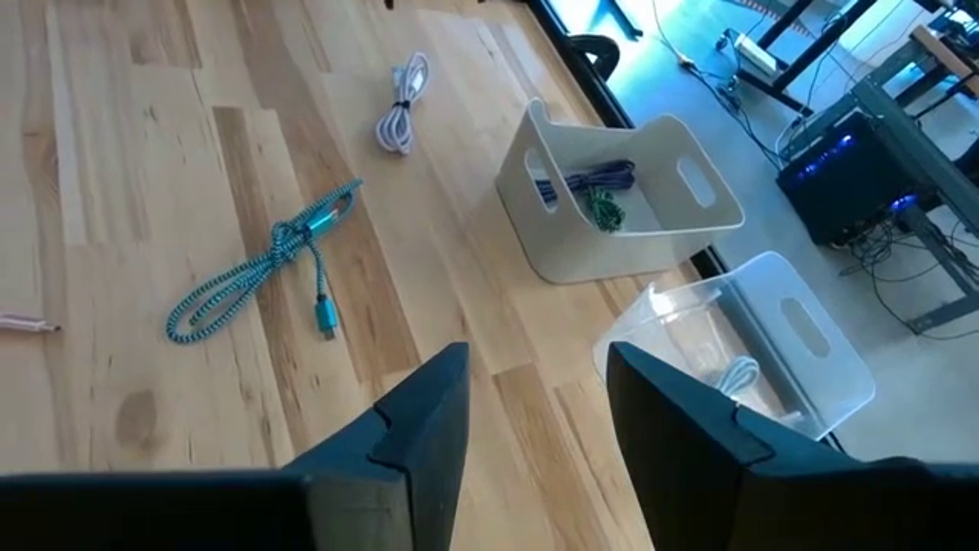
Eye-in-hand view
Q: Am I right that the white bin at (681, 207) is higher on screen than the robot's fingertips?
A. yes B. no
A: A. yes
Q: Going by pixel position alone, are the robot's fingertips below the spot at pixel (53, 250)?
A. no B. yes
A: B. yes
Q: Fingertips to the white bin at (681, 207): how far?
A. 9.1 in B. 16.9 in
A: B. 16.9 in
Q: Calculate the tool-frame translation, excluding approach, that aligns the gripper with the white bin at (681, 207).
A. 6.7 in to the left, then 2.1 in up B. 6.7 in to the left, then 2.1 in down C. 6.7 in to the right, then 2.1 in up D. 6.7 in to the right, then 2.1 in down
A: D. 6.7 in to the right, then 2.1 in down
